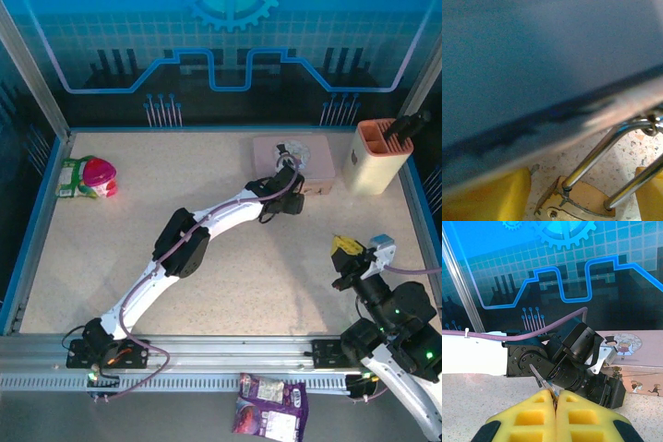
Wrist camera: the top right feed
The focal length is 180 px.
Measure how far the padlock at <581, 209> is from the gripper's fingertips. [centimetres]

About 2.0 cm straight-line.

